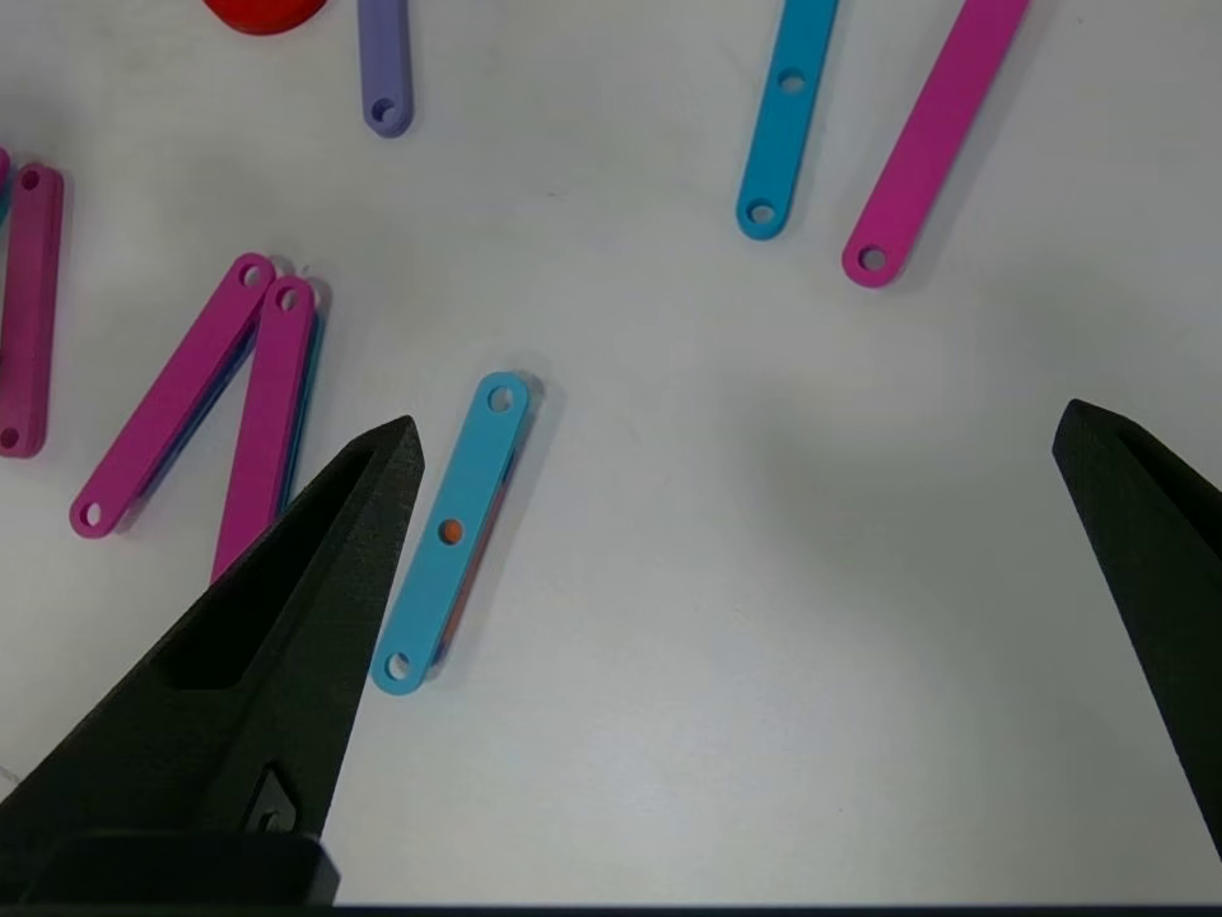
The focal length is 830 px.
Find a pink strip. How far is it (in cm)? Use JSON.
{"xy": [196, 364], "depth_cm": 32.2}
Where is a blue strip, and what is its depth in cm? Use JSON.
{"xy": [768, 212], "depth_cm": 29.9}
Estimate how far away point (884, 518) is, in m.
0.28
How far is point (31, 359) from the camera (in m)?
0.34
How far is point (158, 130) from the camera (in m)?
0.35
